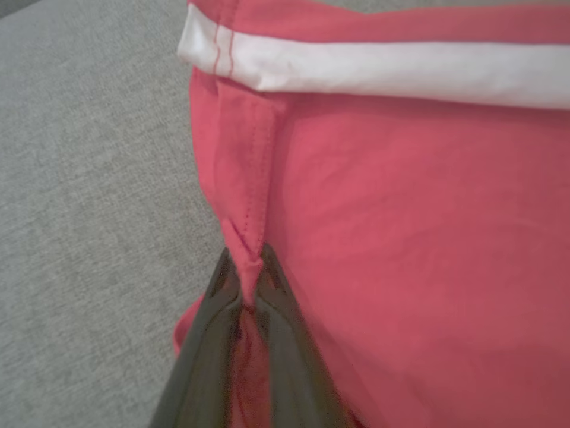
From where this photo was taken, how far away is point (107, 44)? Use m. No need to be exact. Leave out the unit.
0.12
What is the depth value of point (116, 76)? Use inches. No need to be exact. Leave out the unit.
4
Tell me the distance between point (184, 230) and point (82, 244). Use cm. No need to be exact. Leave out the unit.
4
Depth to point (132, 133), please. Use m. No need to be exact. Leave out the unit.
0.10
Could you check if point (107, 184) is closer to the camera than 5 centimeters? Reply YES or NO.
NO
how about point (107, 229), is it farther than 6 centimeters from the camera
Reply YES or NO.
YES
